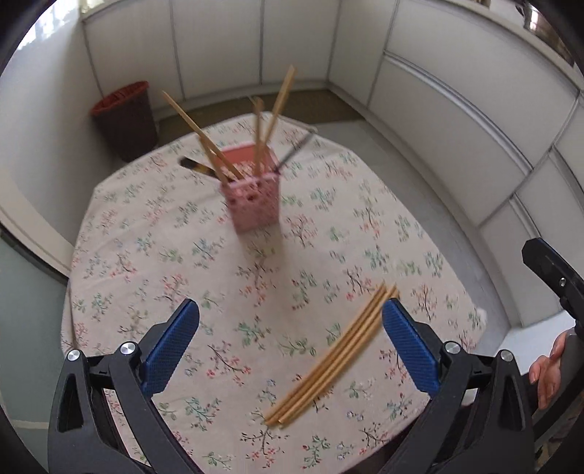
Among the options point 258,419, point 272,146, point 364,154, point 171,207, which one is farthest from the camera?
point 364,154

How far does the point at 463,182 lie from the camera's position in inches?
23.82

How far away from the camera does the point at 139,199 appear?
1.134 feet

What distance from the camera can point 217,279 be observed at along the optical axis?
0.966 feet

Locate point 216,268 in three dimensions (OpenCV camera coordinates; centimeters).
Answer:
(-10.6, 4.2, 30.2)

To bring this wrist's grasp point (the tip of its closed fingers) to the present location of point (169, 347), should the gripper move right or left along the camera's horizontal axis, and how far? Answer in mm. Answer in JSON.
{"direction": "left", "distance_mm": 49}

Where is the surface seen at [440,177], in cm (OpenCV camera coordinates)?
(56.4, -23.5, 70.0)

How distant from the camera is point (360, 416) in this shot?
0.214m

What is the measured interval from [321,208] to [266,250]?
0.385ft

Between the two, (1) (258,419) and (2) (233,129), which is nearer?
(1) (258,419)

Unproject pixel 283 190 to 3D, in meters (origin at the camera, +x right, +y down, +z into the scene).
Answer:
(-0.016, -0.083, 0.380)

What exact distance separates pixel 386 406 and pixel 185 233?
38.9 centimetres

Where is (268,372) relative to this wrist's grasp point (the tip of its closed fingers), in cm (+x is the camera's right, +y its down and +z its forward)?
(-2.9, 13.0, 11.0)

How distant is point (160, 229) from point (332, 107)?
1.081m

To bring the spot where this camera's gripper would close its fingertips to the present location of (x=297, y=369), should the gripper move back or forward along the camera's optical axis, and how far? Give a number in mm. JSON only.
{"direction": "forward", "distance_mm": 114}

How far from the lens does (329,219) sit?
35.8cm

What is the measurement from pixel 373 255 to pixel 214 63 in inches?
42.55

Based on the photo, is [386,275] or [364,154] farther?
[364,154]

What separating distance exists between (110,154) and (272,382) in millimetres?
1098

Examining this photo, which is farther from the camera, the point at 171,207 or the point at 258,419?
the point at 171,207

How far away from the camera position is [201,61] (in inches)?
28.80

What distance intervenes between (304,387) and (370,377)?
87mm

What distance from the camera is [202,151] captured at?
0.403 meters

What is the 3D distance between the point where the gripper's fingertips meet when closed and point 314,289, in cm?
17.5

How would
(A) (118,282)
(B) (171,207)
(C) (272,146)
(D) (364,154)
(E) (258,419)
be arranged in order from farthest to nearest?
(D) (364,154)
(C) (272,146)
(B) (171,207)
(A) (118,282)
(E) (258,419)

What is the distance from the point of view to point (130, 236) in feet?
1.026

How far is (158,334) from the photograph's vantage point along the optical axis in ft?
0.239
